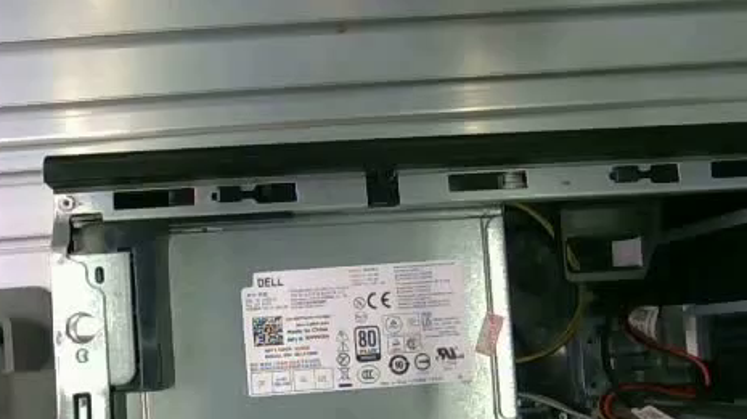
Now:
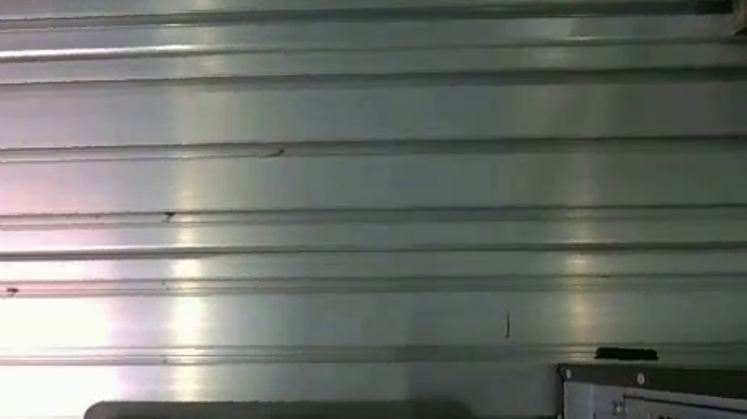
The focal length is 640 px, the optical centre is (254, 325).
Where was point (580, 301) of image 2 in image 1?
hidden
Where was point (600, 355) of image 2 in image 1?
hidden
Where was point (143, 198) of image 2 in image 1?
out of view
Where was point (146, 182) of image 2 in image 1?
out of view
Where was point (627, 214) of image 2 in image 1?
[198, 102]
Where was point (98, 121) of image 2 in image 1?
out of view
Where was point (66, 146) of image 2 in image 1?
out of view
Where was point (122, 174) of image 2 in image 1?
out of view
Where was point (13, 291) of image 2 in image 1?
out of view
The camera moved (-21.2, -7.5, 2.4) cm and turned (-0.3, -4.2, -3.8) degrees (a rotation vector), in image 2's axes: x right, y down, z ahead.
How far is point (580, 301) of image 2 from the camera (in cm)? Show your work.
In image 1: hidden, so can't triangulate
Estimated depth ≈ 36.1 cm
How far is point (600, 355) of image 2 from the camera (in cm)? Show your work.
In image 1: hidden, so can't triangulate
Estimated depth ≈ 35.9 cm
